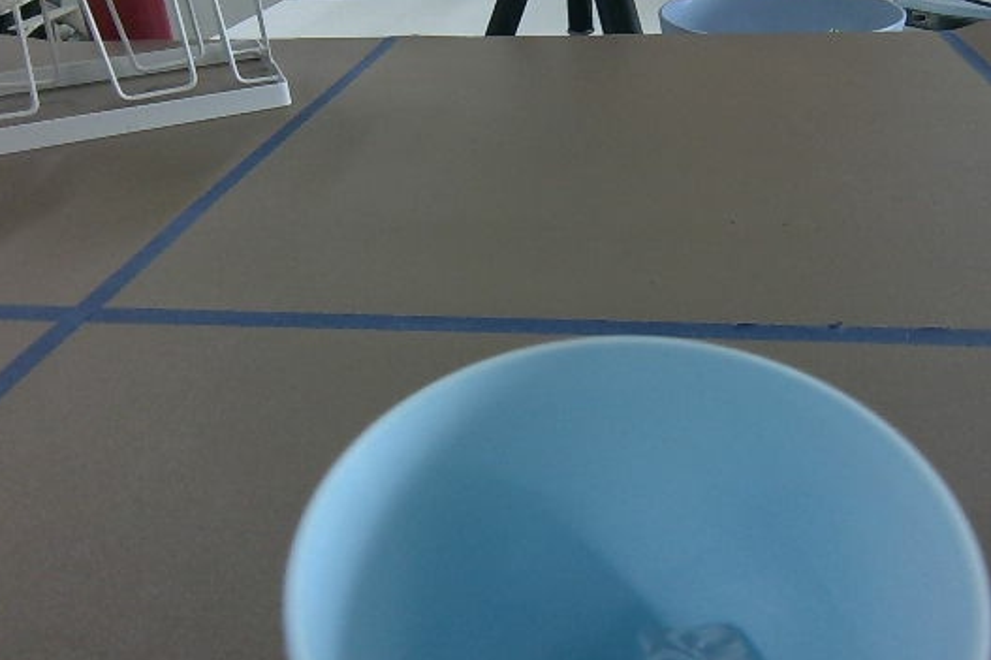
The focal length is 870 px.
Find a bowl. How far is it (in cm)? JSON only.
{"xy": [574, 499], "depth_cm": 14.4}
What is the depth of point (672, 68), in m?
0.564
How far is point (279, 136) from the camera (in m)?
0.484
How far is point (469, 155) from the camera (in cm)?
44.7
